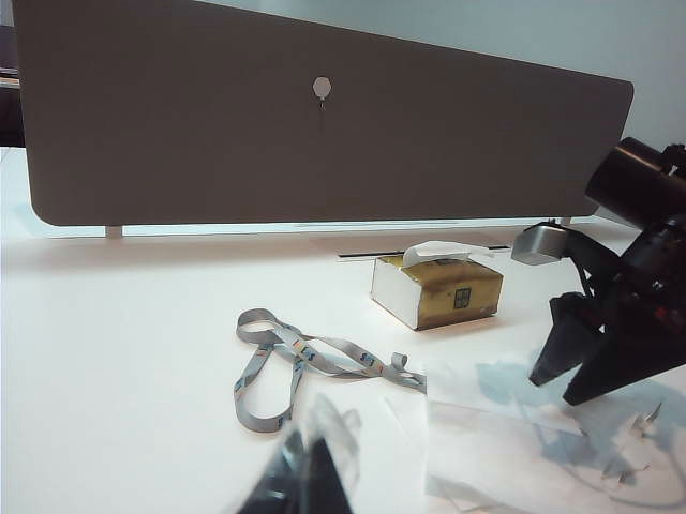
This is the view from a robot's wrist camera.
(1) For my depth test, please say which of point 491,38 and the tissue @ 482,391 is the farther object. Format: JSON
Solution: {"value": "point 491,38"}
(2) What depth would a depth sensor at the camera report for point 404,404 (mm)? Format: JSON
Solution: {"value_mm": 435}
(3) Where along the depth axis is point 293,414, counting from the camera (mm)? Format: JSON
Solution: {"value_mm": 403}
